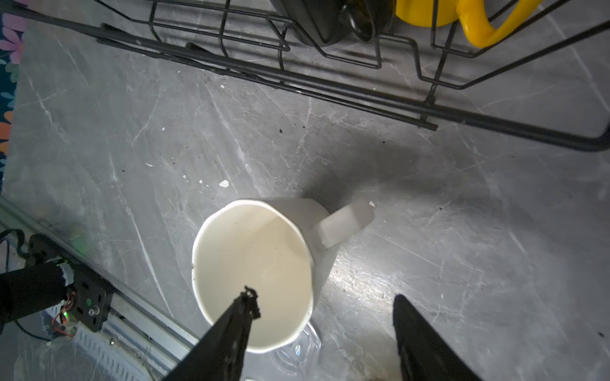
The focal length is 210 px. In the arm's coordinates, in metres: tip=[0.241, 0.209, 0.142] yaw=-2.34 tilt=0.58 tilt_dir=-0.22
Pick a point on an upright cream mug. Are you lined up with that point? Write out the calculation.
Upright cream mug: at (254, 264)
Where the gripper would land: (357, 239)
Gap right in the picture ≈ -0.077 m
Gap up in the picture ≈ -0.012 m
Picture right, in the arm's axes = (cos(yaw), sin(yaw)) = (cos(-2.34), sin(-2.34)) = (-0.696, -0.718)
Picture up, in the arm's axes = (-sin(yaw), cos(yaw)) = (0.718, -0.696)
Move = gap right * picture right + gap up * picture up = -0.077 * (-0.696, -0.718) + (-0.012) * (0.718, -0.696) = (0.045, 0.064) m
Target = tip + move = (0.241, 0.209) + (0.045, 0.064) = (0.286, 0.273) m
Length of the move = sqrt(0.045^2 + 0.064^2) = 0.078 m
Lined up (within 0.02 m)? 0.078 >= 0.02, so no
